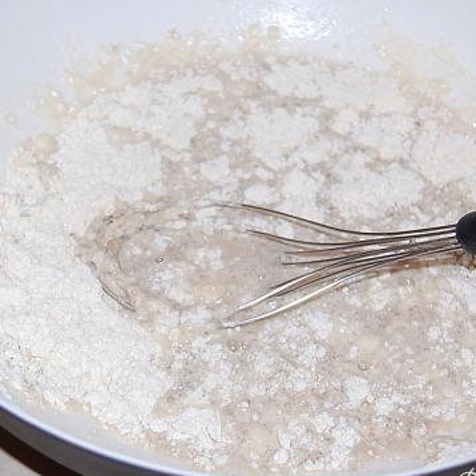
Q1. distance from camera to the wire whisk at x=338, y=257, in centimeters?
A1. 55.9

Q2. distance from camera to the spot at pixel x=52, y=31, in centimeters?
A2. 61.7

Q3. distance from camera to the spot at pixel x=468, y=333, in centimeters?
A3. 54.4

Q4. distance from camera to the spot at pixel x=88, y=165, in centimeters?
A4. 59.0

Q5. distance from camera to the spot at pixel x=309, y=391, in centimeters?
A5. 52.5

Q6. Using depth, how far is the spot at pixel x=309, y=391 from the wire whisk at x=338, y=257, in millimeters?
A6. 61

